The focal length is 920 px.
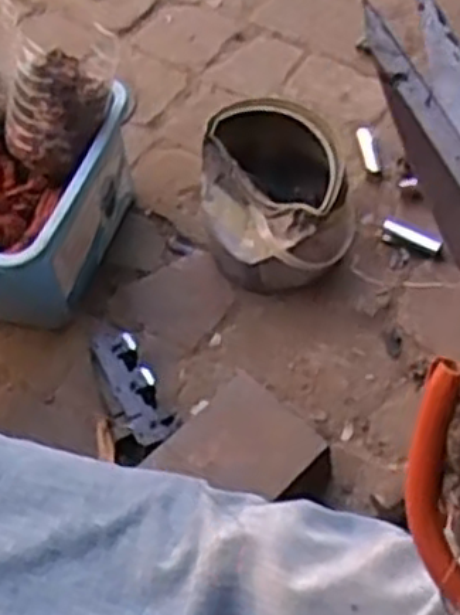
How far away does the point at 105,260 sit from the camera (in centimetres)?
102.6

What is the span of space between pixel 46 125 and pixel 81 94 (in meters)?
0.049

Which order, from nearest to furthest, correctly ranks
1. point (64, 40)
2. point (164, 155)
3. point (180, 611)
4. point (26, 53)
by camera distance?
point (180, 611) → point (26, 53) → point (164, 155) → point (64, 40)

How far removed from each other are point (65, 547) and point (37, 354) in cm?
37.4

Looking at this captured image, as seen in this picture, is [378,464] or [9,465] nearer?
[9,465]

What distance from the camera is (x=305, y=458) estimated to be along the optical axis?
83.9 cm

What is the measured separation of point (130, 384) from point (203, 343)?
0.331ft

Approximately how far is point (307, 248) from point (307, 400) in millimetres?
155

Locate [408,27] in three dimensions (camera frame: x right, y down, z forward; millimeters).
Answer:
(228, -359, 1145)

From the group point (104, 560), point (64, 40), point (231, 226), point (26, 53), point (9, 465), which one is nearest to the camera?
point (104, 560)

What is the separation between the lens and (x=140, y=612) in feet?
1.942

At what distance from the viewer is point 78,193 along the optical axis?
37.30 inches

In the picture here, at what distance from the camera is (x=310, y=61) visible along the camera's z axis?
1150mm

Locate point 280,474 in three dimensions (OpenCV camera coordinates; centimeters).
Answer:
(4.7, 15.0, 83.6)

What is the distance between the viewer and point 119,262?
1.031m

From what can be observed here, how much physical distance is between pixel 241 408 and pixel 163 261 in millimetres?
245

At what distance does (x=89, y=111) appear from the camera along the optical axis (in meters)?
0.911

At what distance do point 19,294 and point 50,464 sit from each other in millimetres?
336

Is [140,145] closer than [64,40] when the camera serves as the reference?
Yes

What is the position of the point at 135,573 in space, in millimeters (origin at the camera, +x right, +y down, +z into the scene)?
(-60, 171, 611)

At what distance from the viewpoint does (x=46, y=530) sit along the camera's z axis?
64.8 cm

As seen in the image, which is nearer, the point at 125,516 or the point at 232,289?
the point at 125,516

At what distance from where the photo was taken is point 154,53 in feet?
3.908
